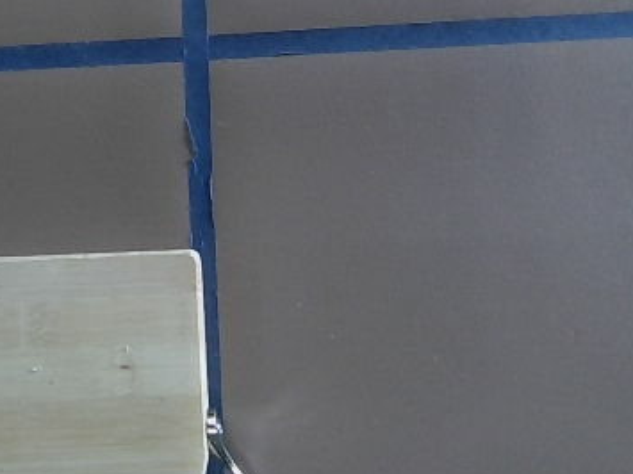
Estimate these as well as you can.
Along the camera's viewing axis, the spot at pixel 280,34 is 32.9 centimetres out.
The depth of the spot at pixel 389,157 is 33.3 centimetres.
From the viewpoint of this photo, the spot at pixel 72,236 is 33.0 centimetres away.
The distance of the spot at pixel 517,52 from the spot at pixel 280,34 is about 9.5 centimetres.
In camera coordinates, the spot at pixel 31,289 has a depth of 31.7 centimetres.
